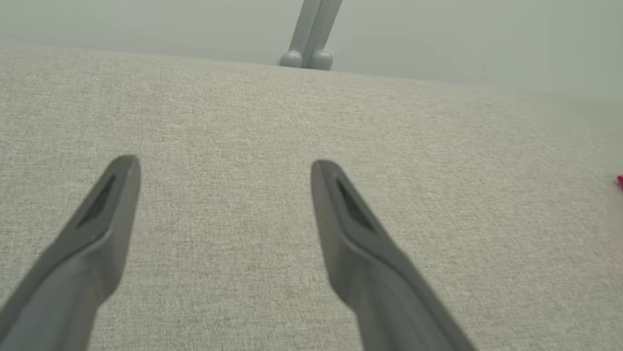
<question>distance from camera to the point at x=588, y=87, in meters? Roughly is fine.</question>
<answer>1.02</answer>
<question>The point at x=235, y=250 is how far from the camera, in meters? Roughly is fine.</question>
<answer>0.24</answer>
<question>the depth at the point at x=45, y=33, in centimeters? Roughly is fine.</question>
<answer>55</answer>
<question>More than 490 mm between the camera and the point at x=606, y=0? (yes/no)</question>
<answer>Yes.</answer>
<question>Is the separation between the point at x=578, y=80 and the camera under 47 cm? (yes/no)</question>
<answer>No.</answer>
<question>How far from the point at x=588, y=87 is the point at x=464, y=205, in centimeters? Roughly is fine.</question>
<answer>86</answer>
